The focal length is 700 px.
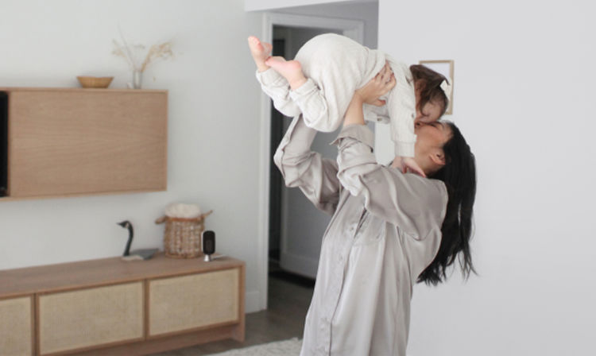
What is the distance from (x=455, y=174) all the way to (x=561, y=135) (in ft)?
4.73

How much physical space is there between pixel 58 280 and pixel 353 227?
103 inches

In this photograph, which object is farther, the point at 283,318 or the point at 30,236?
the point at 283,318

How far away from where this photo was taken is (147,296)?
4281mm

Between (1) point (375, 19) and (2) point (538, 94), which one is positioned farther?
(1) point (375, 19)

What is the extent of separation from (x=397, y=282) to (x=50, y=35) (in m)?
3.15

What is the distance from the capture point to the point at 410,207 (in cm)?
179

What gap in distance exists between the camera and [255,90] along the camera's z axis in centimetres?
524

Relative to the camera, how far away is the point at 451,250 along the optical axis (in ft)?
7.08

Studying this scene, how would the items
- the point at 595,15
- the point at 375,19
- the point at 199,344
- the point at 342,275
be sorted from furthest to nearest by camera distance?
the point at 375,19 > the point at 199,344 > the point at 595,15 > the point at 342,275

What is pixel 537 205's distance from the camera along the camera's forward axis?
339cm

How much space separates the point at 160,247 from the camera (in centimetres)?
490

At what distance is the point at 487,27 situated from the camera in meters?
3.57

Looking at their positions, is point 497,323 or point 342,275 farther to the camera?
point 497,323

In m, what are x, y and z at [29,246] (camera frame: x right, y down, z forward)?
(-1.66, 0.43, 4.36)

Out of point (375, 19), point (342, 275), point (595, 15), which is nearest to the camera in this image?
point (342, 275)

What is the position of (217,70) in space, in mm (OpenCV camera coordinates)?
(-578, -771, 5047)

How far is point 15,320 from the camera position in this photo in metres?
3.83

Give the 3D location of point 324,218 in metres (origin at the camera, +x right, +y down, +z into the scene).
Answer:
(0.24, 0.36, 6.32)

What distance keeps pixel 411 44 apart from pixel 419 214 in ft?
7.71

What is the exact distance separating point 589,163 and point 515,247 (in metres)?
0.59

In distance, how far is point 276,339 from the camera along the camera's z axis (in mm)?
4789

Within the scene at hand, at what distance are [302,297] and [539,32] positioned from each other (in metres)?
3.21
